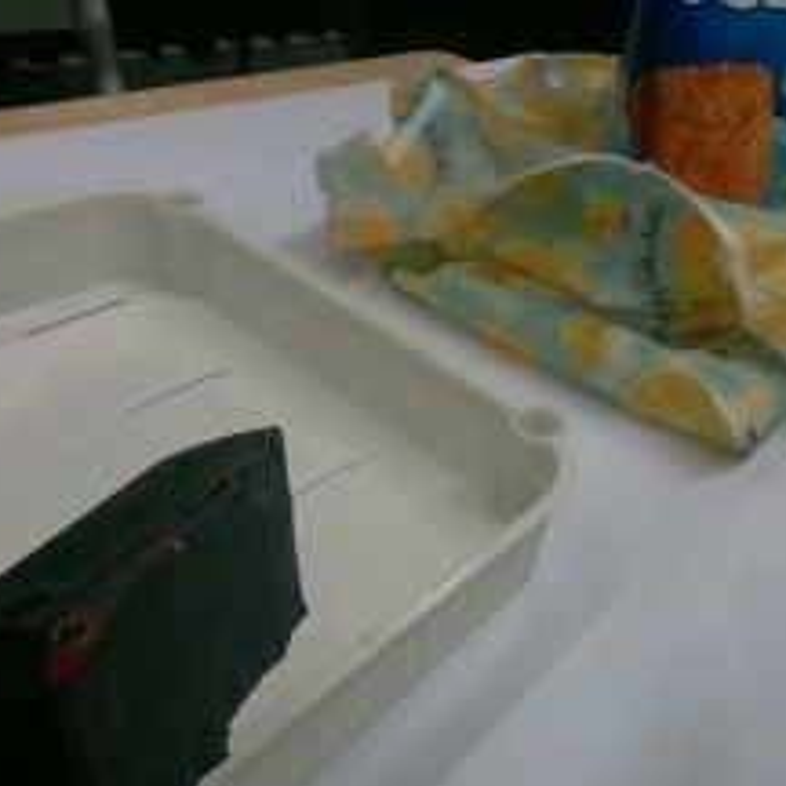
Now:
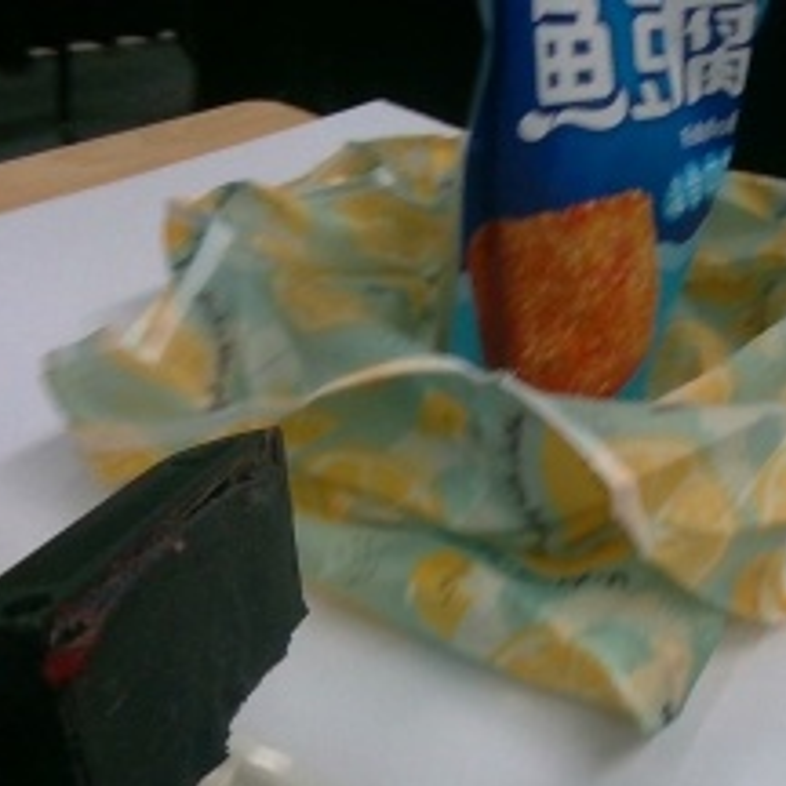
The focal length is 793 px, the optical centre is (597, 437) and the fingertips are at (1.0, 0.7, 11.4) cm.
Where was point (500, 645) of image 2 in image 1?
[627, 376]
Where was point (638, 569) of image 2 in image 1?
[737, 344]
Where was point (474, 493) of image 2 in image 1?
[617, 278]
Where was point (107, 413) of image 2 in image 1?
[359, 192]
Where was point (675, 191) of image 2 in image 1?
out of view
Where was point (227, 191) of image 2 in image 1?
[438, 72]
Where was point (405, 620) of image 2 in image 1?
[558, 359]
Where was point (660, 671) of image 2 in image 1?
[749, 404]
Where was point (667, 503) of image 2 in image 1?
[766, 275]
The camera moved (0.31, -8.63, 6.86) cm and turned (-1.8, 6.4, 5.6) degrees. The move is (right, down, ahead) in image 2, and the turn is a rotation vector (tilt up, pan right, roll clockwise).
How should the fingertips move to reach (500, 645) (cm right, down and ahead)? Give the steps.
Match in image 1: (627, 376)
Lens distortion: small
With the camera's turn undone = (627, 376) rotated by (1.8, -6.4, -5.6) degrees = (531, 352)
Parallax in y = 352 - 645 = -293 px
Pixels from centre = 352 - 437 = -85 px
Depth = (focal length * move down - pixels from centre * move ahead) / parallax = (793 * (-8.63) - (-85) * 6.86) / (-293) = (-6843.59 - (-583.1)) / (-293) = -6260.49 / (-293) = 21.4 cm
Right of the camera = (x - centre x) * depth / focal length = (500 - 597) * 21.4 / 793 = -2.6 cm
Down from the camera = (y - centre y) * depth / focal length = (645 - 437) * 21.4 / 793 = 5.6 cm
Offset = (right, down, depth) - fingertips = (-2.6, 5.6, 21.4) - (1.0, 0.7, 11.4) = (-3.6, 4.9, 10.0) cm
Between the fingers? no
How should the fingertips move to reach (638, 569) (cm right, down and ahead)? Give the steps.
Match in image 1: (737, 344)
Lens distortion: small
With the camera's turn undone = (737, 344) rotated by (1.8, -6.4, -5.6) degrees = (637, 311)
Parallax in y = 311 - 569 = -258 px
Pixels from centre = 311 - 437 = -126 px
Depth = (focal length * move down - pixels from centre * move ahead) / parallax = (793 * (-8.63) - (-126) * 6.86) / (-258) = (-6843.59 - (-864.36)) / (-258) = -5979.23 / (-258) = 23.2 cm
Right of the camera = (x - centre x) * depth / focal length = (638 - 597) * 23.2 / 793 = 1.2 cm
Down from the camera = (y - centre y) * depth / focal length = (569 - 437) * 23.2 / 793 = 3.9 cm
Offset = (right, down, depth) - fingertips = (1.2, 3.9, 23.2) - (1.0, 0.7, 11.4) = (0.2, 3.2, 11.8) cm
Between the fingers? no
